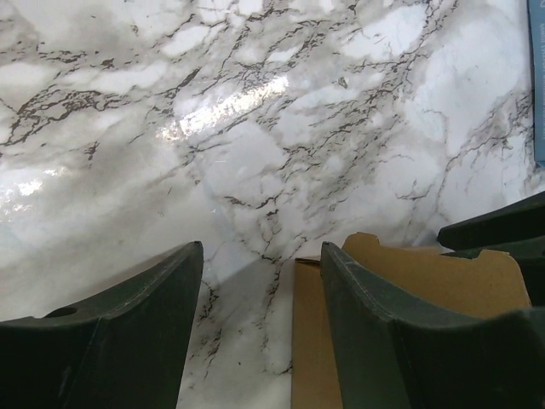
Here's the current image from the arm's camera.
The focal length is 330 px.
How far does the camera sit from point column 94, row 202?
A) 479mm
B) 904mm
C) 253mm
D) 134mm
D) 134mm
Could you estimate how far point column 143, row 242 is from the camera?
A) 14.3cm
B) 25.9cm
A) 14.3cm
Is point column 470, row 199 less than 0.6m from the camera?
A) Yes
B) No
A) Yes
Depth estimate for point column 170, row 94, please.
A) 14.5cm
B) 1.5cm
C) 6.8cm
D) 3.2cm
A) 14.5cm
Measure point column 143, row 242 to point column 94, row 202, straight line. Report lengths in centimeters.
2.5cm
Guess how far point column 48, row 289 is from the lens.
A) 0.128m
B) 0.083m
A) 0.128m
